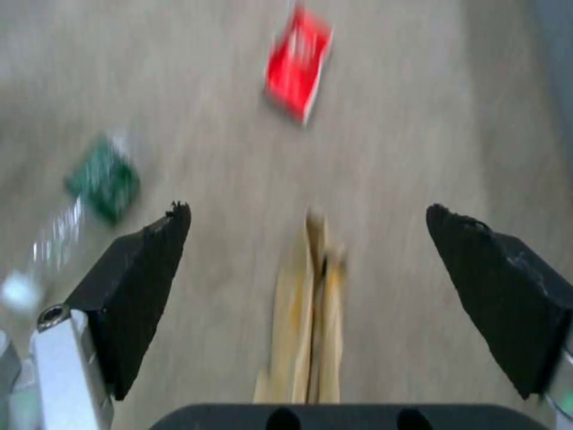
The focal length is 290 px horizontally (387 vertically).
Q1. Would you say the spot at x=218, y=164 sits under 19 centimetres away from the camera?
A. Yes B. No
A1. B.

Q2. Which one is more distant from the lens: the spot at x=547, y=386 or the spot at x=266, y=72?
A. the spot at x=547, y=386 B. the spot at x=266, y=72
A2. B.

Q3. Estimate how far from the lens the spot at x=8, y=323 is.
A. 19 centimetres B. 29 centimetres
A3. B.

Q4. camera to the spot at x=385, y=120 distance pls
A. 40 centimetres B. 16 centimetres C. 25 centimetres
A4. A.

